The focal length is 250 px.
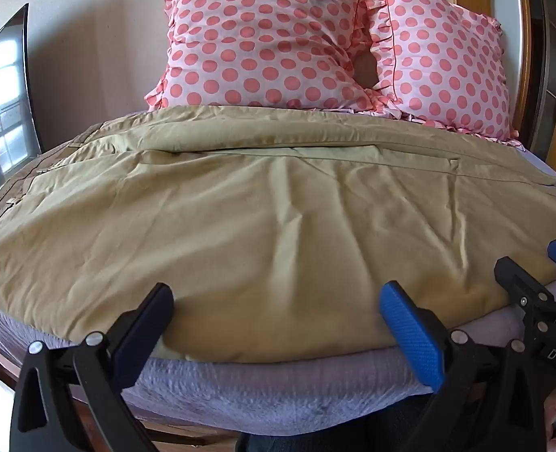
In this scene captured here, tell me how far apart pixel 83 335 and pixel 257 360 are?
0.089 meters

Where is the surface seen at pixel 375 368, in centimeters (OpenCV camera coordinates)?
(4.2, 6.3, 8.9)

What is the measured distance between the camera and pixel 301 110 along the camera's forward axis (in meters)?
0.389

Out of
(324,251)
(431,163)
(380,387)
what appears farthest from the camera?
(431,163)

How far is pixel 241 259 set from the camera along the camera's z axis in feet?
0.444

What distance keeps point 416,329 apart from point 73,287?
176 millimetres

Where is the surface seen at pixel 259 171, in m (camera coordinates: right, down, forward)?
(-0.017, -0.049, 0.219)

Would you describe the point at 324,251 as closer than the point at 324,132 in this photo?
Yes

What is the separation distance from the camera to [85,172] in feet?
0.692

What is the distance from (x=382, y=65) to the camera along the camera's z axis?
0.448 metres

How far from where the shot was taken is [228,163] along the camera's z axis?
0.232m

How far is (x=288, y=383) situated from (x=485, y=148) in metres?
0.501

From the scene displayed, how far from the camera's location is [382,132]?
0.868 feet

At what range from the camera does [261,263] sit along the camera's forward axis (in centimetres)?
13.4

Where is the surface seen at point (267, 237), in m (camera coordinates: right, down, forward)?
(-0.007, 0.007, 0.150)

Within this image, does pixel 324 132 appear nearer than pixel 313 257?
No

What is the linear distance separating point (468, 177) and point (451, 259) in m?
0.161

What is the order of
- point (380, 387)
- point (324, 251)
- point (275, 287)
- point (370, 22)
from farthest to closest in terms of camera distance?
1. point (370, 22)
2. point (324, 251)
3. point (275, 287)
4. point (380, 387)

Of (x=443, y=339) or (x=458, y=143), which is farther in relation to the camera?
(x=458, y=143)

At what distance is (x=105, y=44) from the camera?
43.5cm

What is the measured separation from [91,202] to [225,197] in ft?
0.386

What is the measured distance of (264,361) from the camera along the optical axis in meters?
0.093

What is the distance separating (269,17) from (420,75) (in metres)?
0.330
